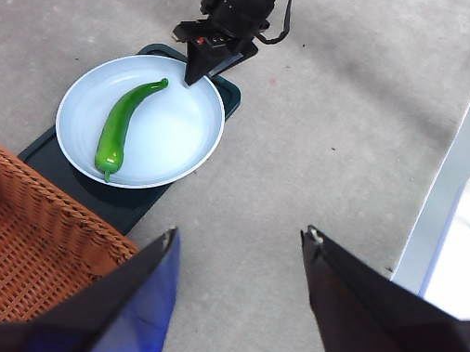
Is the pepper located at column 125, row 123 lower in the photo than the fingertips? No
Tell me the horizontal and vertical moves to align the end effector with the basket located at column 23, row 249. Left by 22.5 centimetres; down by 17.0 centimetres
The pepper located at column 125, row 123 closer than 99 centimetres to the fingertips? Yes
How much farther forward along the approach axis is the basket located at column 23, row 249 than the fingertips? Approx. 25.9 centimetres
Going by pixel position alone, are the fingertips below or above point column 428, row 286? Above
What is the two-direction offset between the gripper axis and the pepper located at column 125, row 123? Left by 14.4 centimetres; down by 7.2 centimetres
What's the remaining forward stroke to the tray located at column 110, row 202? Approx. 31.7 centimetres
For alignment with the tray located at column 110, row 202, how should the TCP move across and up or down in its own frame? Left by 15.0 centimetres; down by 14.6 centimetres
